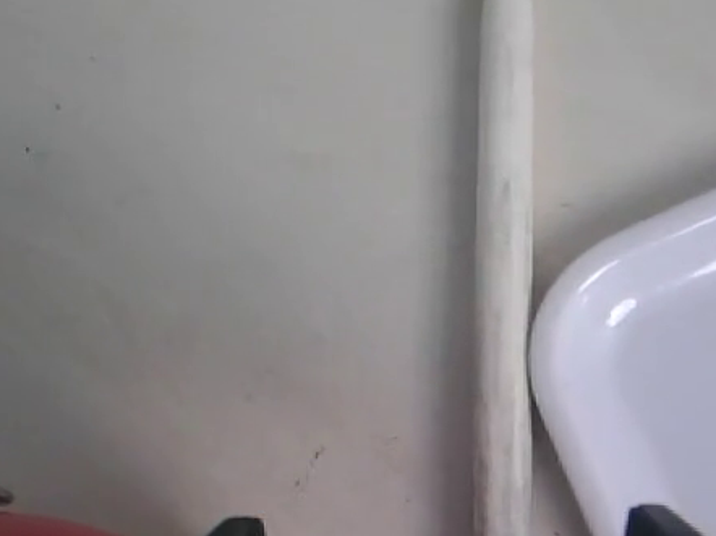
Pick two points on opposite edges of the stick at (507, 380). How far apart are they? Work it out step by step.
Physical span ~ 1.1 cm
Edge pixels: (478, 380), (527, 380)
Span in pixels = 527 - 478 = 49 px
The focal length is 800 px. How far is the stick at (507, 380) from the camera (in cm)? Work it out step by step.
Distance from the camera = focal length * physical span / span in pixels = 800 * 1.1 / 49 = 18.0 cm
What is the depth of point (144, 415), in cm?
21.8
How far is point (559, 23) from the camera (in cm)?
21.7
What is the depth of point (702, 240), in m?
0.187
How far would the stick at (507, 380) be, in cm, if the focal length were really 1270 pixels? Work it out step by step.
Distance from the camera = focal length * physical span / span in pixels = 1270 * 1.1 / 49 = 28.5 cm
